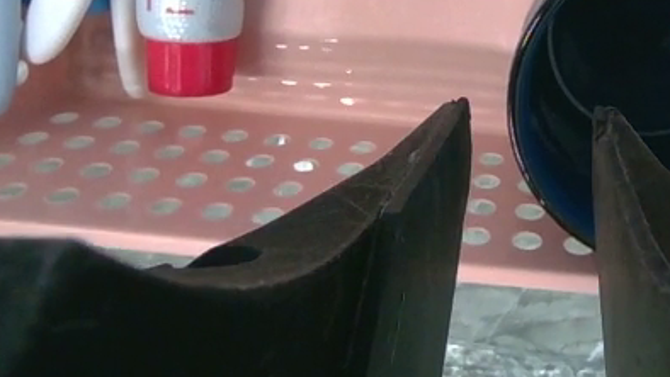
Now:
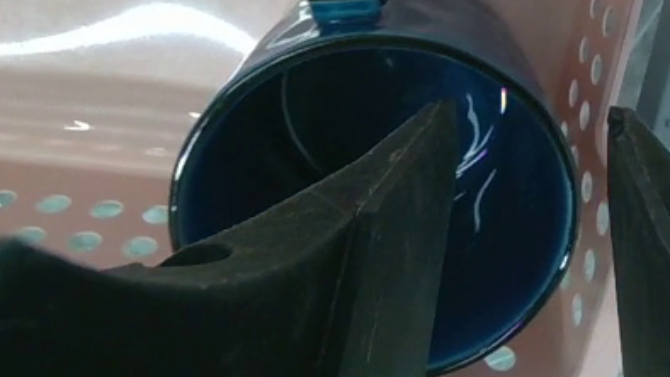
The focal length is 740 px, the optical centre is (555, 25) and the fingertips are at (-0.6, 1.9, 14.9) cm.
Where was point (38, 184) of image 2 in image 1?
[348, 134]
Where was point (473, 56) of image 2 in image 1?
out of view
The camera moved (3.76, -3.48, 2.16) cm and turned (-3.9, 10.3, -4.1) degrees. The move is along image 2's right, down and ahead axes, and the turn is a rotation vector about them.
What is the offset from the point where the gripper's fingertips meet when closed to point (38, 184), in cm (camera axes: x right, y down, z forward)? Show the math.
In image 1: (348, 134)
Lens distortion: small
Without the rotation = (348, 134) rotated by (3.9, -10.3, 4.1) degrees = (191, 68)
Disparity in x = 191 − 38 = 153 px
Pixels from centre = 191 − 555 = -364 px
Depth = (focal length × move right − pixels from centre × move ahead) / disparity = (740 × 3.76 − (-364) × 2.16) / 153 = (2782.4 − (-786.24)) / 153 = 3568.64 / 153 = 23.3 cm
Right of the camera ≈ -16.5 cm
Down from the camera ≈ 5.1 cm
From the fingertips = (right, down, depth) − fingertips = (-16.5, 5.1, 23.3) − (-0.6, 1.9, 14.9) = (-15.9, 3.2, 8.4) cm
If I closed now, would that point be between the fingertips? no
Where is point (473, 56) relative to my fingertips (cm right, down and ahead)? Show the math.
In image 1: out of view, so can't triangulate
Estimated depth ≈ 15.6 cm
Right of the camera = (x − centre x) × depth / focal length = (473 − 555) × 15.6 / 740 = -1.7 cm
Down from the camera = (y − centre y) × depth / focal length = (56 − 25) × 15.6 / 740 = 0.7 cm
From the fingertips = (right, down, depth) − fingertips = (-1.7, 0.7, 15.6) − (-0.6, 1.9, 14.9) = (-1.1, -1.2, 0.7) cm
If I closed now, would that point be between the fingertips? maybe
